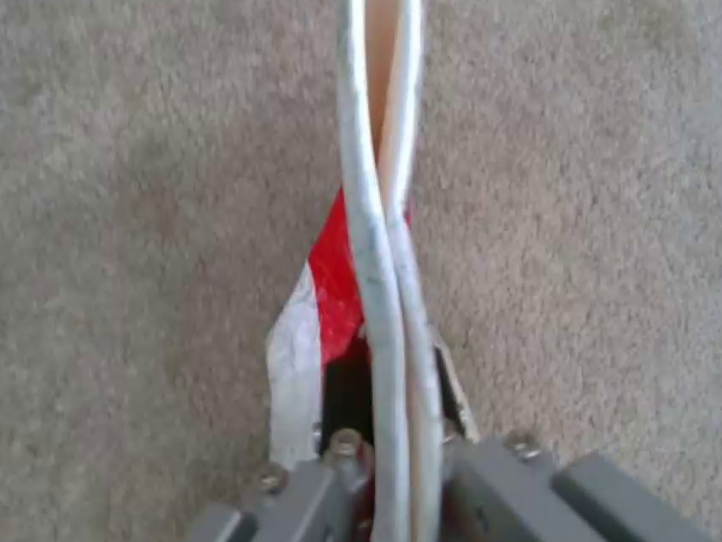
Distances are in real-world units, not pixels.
The point at (x=100, y=424) is how far from the point at (x=656, y=333)?
205 mm.
distance camera the point at (x=85, y=133)
129 mm.
Quick one: depth of the point at (x=656, y=333)?
174 mm.
What's the 3D distance the point at (x=98, y=195) to the point at (x=82, y=133)?
17 mm.
